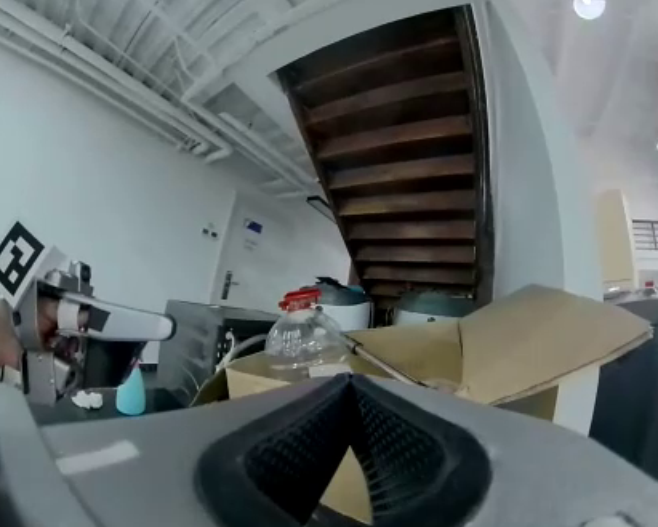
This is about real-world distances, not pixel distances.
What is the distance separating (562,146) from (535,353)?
0.56 metres

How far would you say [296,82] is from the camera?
1.44m

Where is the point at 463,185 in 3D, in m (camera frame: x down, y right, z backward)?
(-0.560, 0.947, -1.513)

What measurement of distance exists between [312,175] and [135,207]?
5.889 ft

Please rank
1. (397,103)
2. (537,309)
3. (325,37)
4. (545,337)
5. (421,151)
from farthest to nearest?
1. (421,151)
2. (397,103)
3. (325,37)
4. (537,309)
5. (545,337)

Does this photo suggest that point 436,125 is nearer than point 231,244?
Yes

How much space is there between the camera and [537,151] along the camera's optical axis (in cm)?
53.1

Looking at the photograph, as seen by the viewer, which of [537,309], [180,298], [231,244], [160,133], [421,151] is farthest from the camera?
[231,244]

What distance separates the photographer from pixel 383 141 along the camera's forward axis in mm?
1493

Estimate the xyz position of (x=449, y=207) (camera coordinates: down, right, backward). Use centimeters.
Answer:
(-40.8, 86.6, -159.9)

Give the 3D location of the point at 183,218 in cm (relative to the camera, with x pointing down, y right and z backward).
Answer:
(-43.7, -145.5, -223.1)

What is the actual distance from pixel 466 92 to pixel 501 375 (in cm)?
149.0

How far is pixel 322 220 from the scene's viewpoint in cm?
376.1

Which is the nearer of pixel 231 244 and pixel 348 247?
pixel 348 247

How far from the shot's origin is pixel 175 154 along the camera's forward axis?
207.2cm

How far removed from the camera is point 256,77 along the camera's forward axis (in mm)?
1384

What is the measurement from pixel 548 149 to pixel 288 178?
8.250ft

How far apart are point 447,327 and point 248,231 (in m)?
2.66

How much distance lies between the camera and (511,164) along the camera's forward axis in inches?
36.89

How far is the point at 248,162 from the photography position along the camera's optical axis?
9.175ft

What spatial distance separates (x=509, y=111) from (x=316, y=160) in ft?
4.41

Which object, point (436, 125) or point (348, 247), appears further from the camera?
point (348, 247)

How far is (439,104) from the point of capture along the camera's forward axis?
3.965 feet
